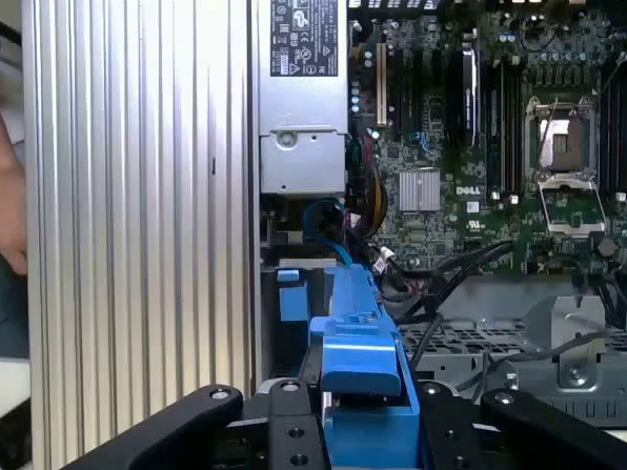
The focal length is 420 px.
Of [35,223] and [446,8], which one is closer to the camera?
[446,8]

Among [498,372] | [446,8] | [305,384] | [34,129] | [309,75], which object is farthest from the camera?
[34,129]

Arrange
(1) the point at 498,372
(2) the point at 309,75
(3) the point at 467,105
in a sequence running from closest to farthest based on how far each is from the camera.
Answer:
1. (2) the point at 309,75
2. (1) the point at 498,372
3. (3) the point at 467,105

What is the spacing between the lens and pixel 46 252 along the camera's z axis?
481 millimetres

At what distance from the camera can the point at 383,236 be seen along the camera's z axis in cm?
45.2

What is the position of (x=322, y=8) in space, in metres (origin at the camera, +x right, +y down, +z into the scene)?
(0.007, -0.165, 0.301)

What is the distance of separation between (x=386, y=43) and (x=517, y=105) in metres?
0.15

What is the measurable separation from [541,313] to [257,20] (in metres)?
0.36

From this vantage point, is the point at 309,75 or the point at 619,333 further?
the point at 619,333

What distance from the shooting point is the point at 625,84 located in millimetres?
434

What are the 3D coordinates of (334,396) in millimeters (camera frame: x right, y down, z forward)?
(5, 43, 110)

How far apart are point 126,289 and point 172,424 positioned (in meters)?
0.43

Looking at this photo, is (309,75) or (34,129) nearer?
(309,75)

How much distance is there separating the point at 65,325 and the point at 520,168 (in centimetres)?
53.9

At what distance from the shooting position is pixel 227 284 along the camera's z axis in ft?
1.57

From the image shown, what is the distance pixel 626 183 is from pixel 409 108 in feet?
0.81

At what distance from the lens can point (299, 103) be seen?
304 millimetres

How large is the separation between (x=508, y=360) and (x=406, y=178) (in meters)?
0.20

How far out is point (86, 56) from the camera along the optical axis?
1.548 feet

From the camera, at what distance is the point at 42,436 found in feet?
1.61

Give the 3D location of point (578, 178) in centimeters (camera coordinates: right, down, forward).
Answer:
(28.5, -6.1, 43.9)

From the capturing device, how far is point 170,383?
0.48 metres

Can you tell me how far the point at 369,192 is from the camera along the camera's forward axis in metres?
0.38
